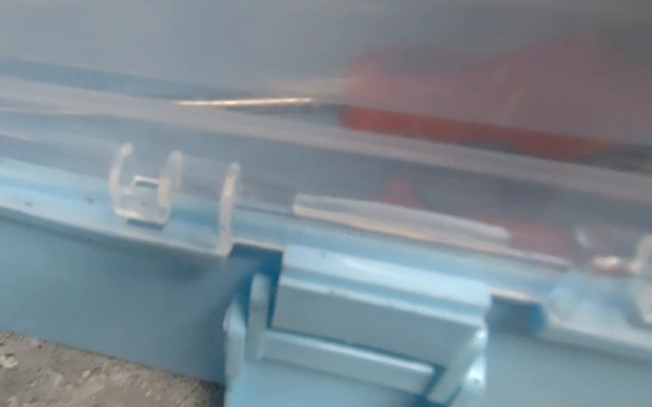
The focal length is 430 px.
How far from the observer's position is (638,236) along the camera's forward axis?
0.07 metres

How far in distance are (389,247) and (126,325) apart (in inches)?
2.66

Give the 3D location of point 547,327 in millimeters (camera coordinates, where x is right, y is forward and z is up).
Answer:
(31, 69, -17)

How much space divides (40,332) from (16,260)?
37 mm

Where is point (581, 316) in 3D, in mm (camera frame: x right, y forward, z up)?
(35, 70, -15)

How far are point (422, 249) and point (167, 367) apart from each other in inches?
3.10

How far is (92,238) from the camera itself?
69mm

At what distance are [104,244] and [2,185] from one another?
2.0 cm

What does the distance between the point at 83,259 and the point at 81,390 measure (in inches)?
2.17

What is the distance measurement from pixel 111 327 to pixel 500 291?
0.280ft

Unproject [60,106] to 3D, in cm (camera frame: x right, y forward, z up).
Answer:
(-5.1, 7.4, 1.8)

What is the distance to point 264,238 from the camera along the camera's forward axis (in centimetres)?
6.8

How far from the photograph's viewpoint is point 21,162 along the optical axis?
0.07 meters

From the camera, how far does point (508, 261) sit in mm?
71

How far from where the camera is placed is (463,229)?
0.232ft

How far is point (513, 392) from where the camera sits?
0.09m

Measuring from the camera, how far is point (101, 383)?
0.11 meters

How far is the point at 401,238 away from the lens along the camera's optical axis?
0.228 feet
